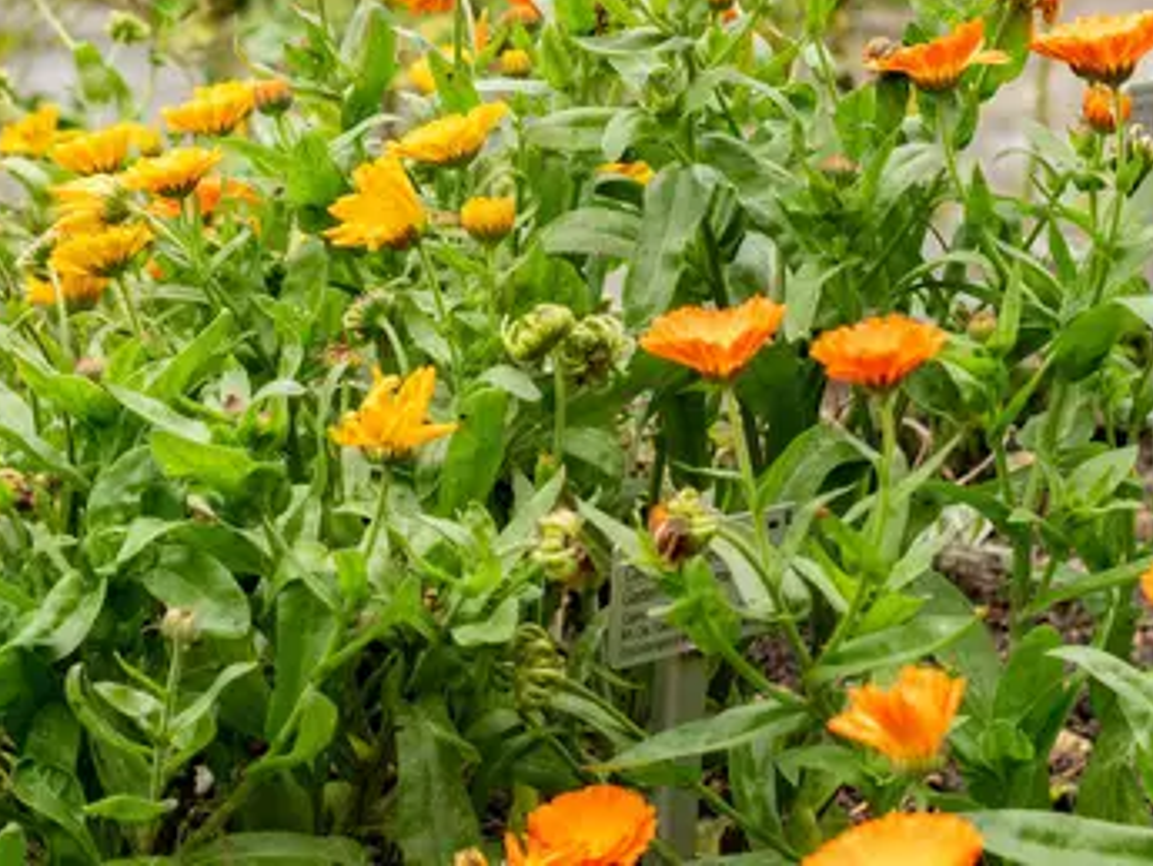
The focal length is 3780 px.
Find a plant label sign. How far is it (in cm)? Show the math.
Location: (650, 606)
Opposite edges: (606, 653), (790, 506)
Size in the image = sqrt((790 - 606)**2 + (653 - 506)**2) = 236 px
True size ~ 9.0 cm
Distance = focal length * true size / size in the image = 3780 * 9.0 / 236 = 144.2 cm
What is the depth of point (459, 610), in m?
1.401
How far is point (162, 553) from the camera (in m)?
1.433
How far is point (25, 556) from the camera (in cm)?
146.5
